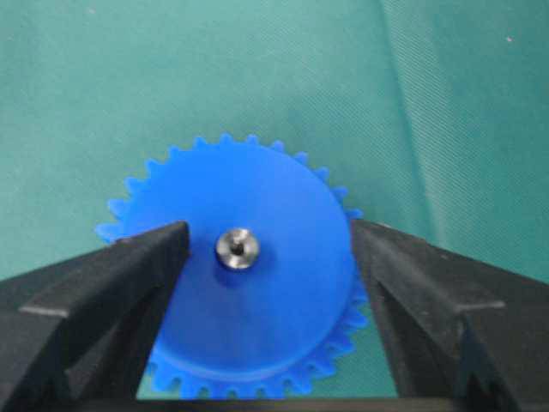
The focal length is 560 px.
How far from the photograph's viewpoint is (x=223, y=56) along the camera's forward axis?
21.1 centimetres

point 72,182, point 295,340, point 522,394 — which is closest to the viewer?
point 522,394

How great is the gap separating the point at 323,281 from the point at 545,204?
98 mm

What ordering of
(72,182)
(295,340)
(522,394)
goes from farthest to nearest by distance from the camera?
(72,182), (295,340), (522,394)

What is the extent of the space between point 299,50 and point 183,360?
12.3 cm

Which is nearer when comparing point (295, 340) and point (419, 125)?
point (295, 340)

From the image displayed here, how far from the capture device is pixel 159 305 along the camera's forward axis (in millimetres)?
147

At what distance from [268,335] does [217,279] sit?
27 millimetres

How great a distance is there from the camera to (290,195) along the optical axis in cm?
16.2

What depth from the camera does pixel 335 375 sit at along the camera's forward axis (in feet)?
0.614

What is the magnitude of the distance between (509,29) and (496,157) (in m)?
0.056

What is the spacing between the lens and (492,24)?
22.4 centimetres

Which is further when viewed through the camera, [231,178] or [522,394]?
[231,178]

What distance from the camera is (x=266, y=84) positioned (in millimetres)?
209

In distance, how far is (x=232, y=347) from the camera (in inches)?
5.96

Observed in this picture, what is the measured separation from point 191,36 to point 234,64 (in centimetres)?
2.0

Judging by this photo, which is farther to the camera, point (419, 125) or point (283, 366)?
point (419, 125)

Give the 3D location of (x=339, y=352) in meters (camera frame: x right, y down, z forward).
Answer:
(0.020, 0.040, 0.160)

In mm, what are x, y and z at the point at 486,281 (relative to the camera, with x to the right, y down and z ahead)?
(37, 11, 95)

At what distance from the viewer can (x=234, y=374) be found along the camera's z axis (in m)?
0.165

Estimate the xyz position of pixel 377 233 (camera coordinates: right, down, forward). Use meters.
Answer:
(0.026, 0.005, 0.137)

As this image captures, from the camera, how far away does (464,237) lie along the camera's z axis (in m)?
0.200

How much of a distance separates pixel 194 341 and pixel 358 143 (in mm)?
93
